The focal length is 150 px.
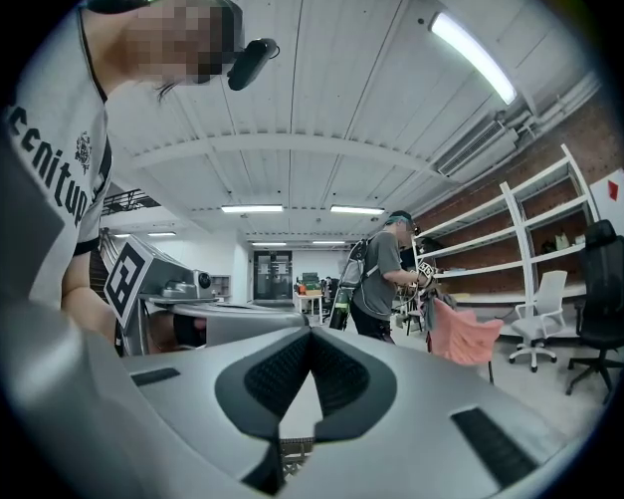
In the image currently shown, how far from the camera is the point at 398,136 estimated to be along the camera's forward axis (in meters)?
1.51

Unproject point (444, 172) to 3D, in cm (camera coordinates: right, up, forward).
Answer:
(201.4, 117.2, 172.4)

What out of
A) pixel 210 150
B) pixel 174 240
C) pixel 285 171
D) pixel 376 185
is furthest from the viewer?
pixel 174 240

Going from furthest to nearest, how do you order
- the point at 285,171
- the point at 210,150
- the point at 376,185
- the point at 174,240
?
the point at 174,240 > the point at 376,185 > the point at 285,171 > the point at 210,150

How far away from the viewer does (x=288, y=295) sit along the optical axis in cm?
462.0

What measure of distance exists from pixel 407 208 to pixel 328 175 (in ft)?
7.76

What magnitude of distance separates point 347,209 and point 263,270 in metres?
3.29

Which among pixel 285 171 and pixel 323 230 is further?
pixel 323 230

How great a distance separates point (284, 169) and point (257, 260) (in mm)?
3296

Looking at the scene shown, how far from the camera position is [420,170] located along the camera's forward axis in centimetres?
182.5

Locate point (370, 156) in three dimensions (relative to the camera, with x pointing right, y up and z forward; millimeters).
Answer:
(752, 1188, 1694)

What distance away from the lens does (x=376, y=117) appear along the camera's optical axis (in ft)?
4.20

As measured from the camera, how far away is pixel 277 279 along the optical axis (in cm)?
467.2

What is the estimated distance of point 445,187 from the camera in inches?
89.39

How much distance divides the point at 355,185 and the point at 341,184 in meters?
0.27

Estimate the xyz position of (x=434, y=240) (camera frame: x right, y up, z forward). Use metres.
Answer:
(2.454, 0.185, 2.551)

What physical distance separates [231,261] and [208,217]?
1378mm

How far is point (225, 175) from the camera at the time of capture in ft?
6.62

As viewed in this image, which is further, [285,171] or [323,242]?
[323,242]

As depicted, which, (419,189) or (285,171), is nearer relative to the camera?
(285,171)

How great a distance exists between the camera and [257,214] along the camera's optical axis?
3.46 m

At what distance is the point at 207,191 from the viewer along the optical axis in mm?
2453

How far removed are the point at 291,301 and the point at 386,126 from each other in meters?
4.70
